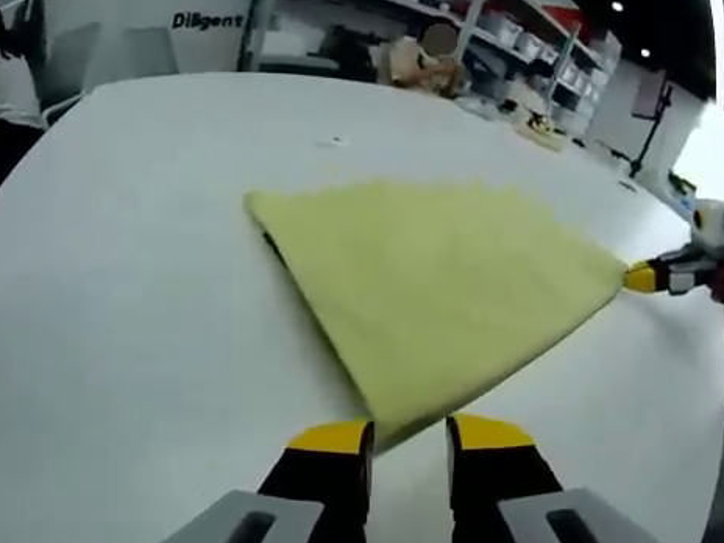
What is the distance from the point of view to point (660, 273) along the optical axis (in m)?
0.265

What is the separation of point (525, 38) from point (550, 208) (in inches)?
118.80

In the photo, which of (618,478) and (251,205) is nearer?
(618,478)

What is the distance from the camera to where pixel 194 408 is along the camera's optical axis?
13.2cm

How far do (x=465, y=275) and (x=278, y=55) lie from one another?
1967mm

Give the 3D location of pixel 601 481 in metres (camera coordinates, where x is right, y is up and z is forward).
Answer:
(0.134, -0.126, 0.126)

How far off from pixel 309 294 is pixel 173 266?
97 mm

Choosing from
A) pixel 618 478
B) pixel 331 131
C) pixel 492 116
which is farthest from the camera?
pixel 492 116

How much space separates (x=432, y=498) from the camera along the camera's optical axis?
0.120m

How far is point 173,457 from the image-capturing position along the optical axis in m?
0.111

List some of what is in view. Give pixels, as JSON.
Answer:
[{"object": "white table", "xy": [110, 305]}]

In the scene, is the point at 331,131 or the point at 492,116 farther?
the point at 492,116

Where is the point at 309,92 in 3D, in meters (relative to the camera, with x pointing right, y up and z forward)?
(-0.131, 0.402, 0.670)

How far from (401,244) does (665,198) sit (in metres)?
3.494

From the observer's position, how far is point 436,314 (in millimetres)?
207

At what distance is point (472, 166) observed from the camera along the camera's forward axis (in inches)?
19.58

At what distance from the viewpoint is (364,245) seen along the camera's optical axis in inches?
9.64

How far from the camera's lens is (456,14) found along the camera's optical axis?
1.962 m
